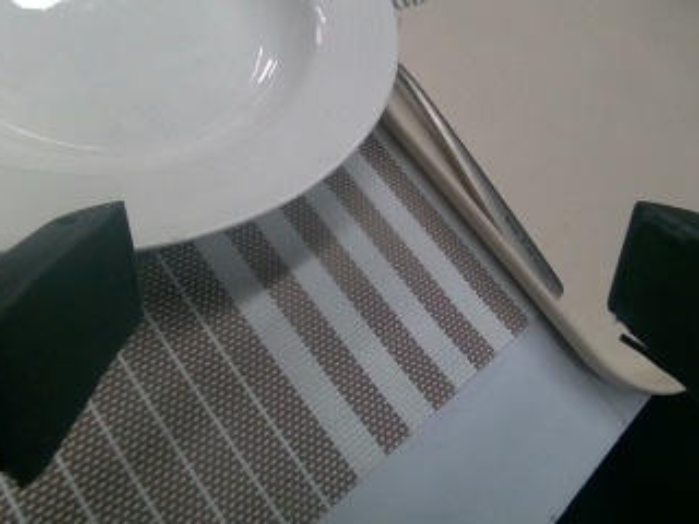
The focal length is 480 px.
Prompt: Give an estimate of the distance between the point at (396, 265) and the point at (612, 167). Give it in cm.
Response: 13.3

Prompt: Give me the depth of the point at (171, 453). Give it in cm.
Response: 13.2

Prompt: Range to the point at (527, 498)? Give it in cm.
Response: 15.7

